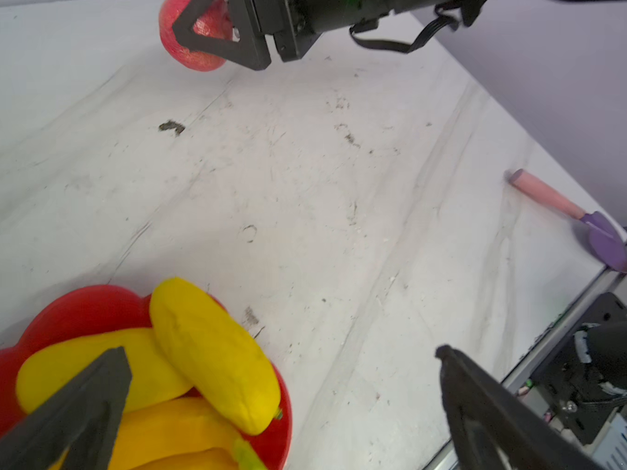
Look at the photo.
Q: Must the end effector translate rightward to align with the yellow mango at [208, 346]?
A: no
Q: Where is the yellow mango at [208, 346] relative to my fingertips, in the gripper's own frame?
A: left: 0.051 m, then down: 0.095 m, then forward: 0.085 m
